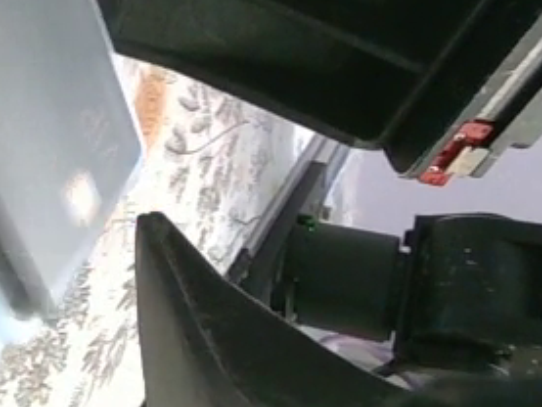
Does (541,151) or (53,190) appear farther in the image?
(541,151)

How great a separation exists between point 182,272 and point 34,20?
6.4cm

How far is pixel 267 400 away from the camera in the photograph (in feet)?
0.24

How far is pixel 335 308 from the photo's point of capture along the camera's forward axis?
500mm

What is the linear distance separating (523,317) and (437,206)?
363 mm

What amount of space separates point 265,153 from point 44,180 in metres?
0.31

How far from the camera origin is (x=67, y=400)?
250mm

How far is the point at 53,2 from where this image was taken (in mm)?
154

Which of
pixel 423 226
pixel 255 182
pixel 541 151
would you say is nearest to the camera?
pixel 255 182

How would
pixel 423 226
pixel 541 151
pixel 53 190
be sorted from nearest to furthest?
pixel 53 190
pixel 423 226
pixel 541 151

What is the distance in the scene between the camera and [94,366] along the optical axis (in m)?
0.27

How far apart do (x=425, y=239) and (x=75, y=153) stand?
0.35 meters

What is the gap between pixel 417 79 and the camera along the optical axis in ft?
0.64

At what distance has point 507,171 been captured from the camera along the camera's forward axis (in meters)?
0.79

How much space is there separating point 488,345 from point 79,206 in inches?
12.80

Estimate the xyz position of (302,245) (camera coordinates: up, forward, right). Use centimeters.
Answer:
(-2.4, 50.7, 1.5)

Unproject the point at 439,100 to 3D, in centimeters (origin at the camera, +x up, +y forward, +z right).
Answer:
(2.3, 19.5, 3.5)

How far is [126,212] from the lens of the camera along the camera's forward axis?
27.3 cm

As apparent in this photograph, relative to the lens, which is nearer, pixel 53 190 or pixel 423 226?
pixel 53 190

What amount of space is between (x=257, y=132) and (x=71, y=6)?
277mm

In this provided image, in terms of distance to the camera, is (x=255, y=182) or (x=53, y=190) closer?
(x=53, y=190)

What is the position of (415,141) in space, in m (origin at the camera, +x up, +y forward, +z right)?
(0.014, 0.199, 0.031)

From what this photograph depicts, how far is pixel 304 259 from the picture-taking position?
1.653 feet
